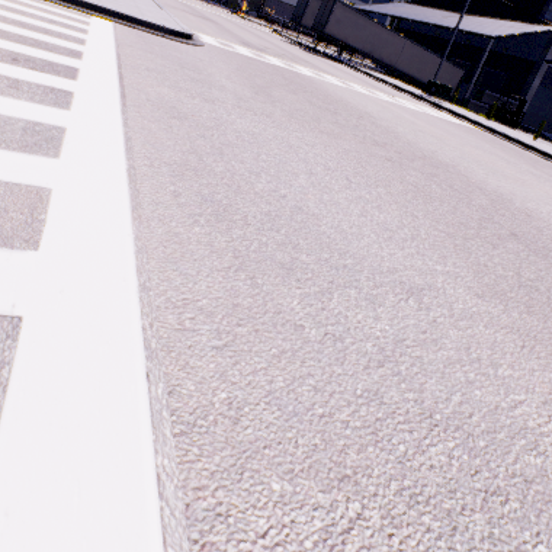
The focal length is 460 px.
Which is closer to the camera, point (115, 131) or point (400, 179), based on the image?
point (115, 131)

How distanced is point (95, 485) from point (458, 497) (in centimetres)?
147

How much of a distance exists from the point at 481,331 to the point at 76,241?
2.86 metres

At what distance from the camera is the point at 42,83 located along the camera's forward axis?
5.36m

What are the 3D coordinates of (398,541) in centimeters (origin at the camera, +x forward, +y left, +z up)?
(188, -47, -96)

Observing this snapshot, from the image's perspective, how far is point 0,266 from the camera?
8.16ft

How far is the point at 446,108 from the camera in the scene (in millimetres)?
24512

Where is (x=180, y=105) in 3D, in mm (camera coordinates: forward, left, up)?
(6554, 1367, 2503)

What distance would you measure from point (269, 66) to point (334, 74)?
8.10 meters

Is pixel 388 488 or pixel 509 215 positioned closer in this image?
pixel 388 488

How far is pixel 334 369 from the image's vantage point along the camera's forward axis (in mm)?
2596

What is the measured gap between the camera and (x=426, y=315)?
3425 mm

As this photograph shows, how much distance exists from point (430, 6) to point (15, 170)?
54.7 metres

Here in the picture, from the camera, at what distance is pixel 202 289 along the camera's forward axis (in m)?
2.85

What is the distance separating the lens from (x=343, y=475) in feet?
6.71

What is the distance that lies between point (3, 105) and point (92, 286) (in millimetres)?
2942

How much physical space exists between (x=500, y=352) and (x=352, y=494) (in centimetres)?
187

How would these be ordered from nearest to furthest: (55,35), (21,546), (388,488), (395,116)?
(21,546) → (388,488) → (55,35) → (395,116)

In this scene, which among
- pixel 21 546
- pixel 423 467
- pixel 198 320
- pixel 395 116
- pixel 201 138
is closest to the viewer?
pixel 21 546

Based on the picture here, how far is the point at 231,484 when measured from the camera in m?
1.87

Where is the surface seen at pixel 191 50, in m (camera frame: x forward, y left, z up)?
(12.40, 2.37, 6.36)

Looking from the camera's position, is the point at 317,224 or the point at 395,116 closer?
the point at 317,224

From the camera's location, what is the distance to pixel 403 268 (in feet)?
13.2
